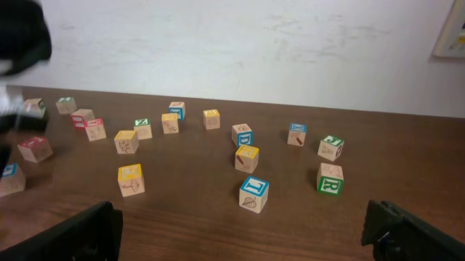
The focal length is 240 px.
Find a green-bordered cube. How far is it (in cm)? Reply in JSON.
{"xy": [330, 177], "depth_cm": 33.3}
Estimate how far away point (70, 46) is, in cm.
63.0
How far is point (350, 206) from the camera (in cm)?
32.0
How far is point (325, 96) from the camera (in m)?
0.590
